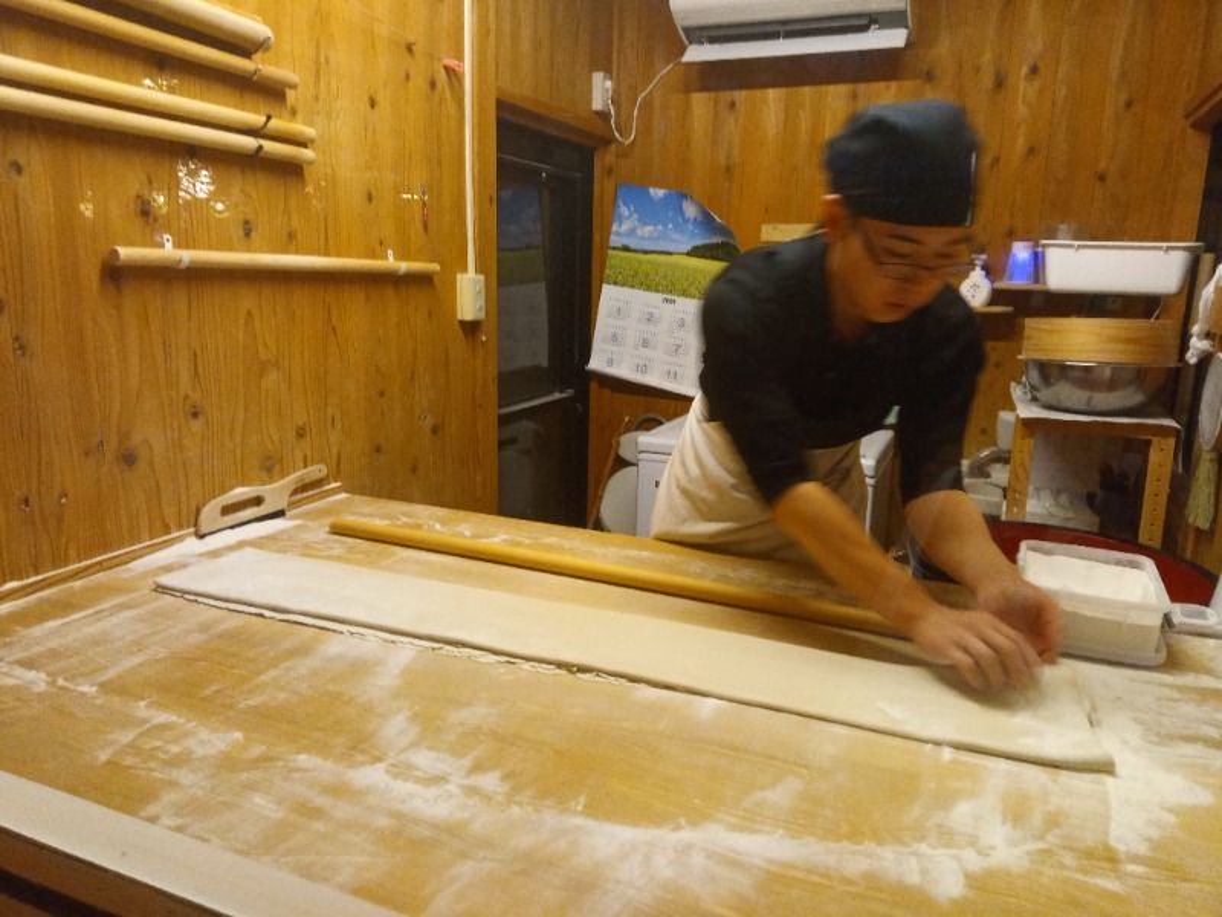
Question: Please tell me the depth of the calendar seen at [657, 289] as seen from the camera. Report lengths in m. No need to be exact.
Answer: 3.0

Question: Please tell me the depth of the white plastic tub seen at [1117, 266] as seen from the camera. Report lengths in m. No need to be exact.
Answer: 2.3

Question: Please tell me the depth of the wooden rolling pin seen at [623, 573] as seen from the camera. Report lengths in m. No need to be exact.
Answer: 1.5

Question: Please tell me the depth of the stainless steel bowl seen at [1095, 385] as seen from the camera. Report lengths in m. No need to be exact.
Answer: 2.2

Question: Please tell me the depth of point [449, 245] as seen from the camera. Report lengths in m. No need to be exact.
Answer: 2.1

